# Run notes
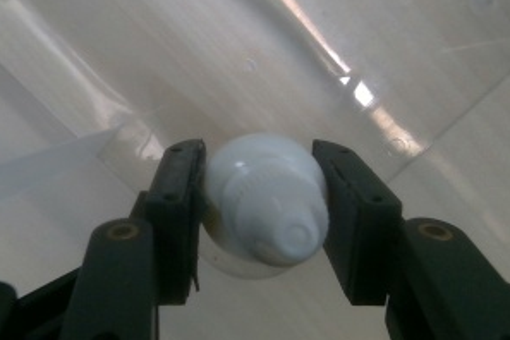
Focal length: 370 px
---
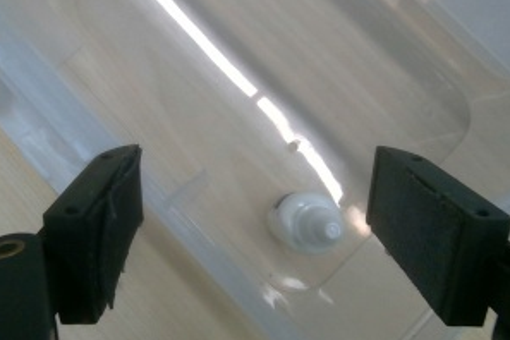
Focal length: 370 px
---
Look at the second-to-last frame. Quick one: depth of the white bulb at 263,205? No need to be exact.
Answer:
About 0.07 m
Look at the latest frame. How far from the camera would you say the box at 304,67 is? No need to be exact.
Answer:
About 0.24 m
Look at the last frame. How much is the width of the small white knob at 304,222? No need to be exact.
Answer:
About 0.04 m
